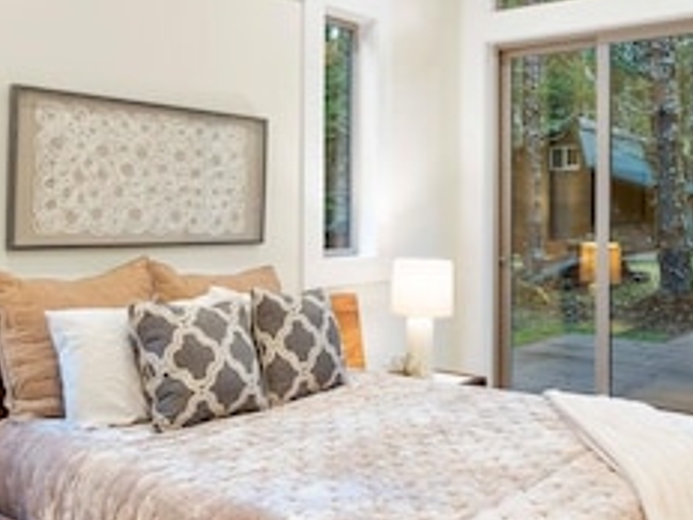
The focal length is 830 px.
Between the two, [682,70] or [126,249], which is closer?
[126,249]

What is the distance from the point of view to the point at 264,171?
12.9 feet

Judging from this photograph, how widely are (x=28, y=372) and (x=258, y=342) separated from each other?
0.75 metres

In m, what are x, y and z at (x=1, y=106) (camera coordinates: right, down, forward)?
(-1.21, -0.56, 3.07)

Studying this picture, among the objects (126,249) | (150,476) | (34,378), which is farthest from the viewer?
(126,249)

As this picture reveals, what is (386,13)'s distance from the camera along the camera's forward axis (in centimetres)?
457

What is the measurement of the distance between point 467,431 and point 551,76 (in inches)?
121

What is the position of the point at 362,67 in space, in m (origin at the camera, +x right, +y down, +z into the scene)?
(0.11, -1.08, 4.59)

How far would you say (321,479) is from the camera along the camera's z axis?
82.8 inches

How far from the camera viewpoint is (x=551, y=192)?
16.4ft

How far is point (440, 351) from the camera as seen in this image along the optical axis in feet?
16.8

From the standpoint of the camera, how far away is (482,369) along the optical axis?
5.15 meters

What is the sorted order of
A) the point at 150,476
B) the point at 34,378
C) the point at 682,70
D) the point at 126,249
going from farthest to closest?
the point at 682,70 > the point at 126,249 > the point at 34,378 > the point at 150,476

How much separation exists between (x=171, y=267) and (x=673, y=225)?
272 centimetres

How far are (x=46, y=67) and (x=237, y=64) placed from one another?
908 mm

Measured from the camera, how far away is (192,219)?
145 inches

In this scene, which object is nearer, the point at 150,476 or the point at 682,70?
the point at 150,476

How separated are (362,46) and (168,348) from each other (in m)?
2.46

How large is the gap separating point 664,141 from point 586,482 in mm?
3001

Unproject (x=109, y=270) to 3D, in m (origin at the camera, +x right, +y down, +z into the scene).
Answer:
(-0.92, 0.03, 3.39)

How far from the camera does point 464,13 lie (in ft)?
16.7

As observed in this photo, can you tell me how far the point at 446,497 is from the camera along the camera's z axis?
194 centimetres

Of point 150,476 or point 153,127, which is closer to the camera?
point 150,476
